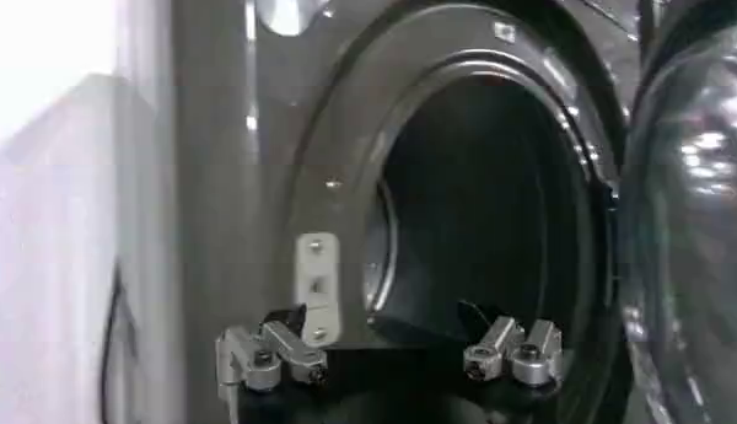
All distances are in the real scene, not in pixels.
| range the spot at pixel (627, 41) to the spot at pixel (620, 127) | 0.123m |
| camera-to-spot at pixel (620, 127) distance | 0.527m |
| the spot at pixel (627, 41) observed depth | 0.547m |
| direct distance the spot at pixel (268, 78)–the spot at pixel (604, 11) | 0.467m |
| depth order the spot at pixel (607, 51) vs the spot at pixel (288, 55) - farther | The spot at pixel (607, 51) |
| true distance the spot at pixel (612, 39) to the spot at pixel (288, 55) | 0.449m |
